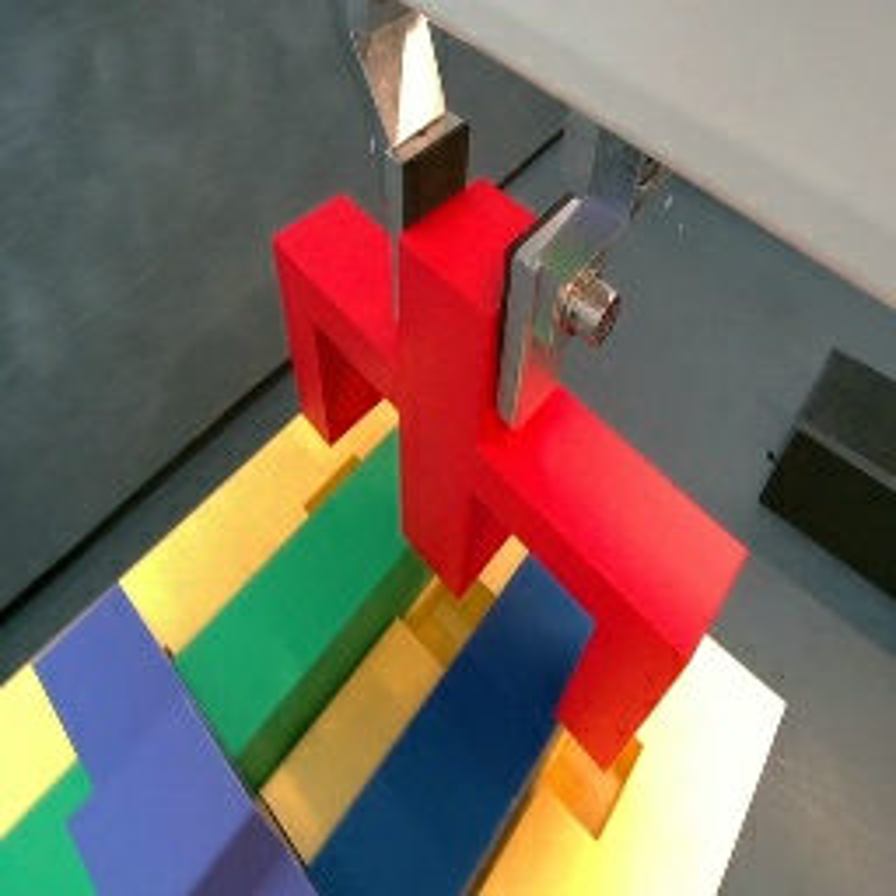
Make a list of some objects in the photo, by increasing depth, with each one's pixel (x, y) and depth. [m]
purple block: [173, 817], 0.120 m
blue block: [166, 813], 0.121 m
blue block: [432, 813], 0.161 m
purple block: [106, 677], 0.170 m
yellow slotted base: [677, 820], 0.189 m
green block: [285, 645], 0.192 m
yellow slotted base: [323, 775], 0.196 m
yellow slotted base: [253, 512], 0.253 m
black box: [834, 477], 0.282 m

